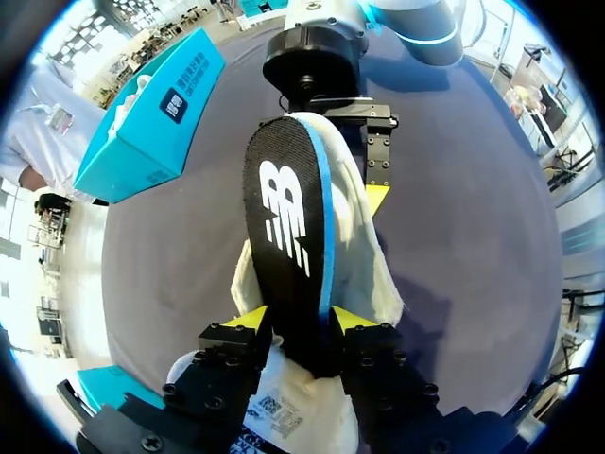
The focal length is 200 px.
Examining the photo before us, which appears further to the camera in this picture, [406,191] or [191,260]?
[191,260]

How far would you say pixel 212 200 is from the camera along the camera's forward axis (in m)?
0.248

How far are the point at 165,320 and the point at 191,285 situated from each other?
3.34 inches

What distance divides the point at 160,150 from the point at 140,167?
4.8cm

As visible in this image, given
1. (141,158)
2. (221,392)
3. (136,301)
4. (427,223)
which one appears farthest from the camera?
(136,301)

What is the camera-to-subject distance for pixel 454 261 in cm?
16.5

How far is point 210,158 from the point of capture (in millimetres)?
268

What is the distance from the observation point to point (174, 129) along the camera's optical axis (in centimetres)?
24.6

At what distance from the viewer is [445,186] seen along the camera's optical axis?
0.183 meters

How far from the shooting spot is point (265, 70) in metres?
0.108

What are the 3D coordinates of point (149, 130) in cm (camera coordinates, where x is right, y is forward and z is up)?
(-21.6, 19.7, 14.4)

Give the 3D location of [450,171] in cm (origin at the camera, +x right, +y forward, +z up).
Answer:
(18.0, 18.4, 7.2)

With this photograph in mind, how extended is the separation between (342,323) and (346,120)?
0.154m

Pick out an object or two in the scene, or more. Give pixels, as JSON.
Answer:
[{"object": "black insole", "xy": [283, 218]}]

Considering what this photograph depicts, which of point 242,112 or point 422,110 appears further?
point 242,112

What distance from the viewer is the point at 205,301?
21.9 centimetres

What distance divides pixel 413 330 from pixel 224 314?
0.209m

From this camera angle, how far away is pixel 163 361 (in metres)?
0.214
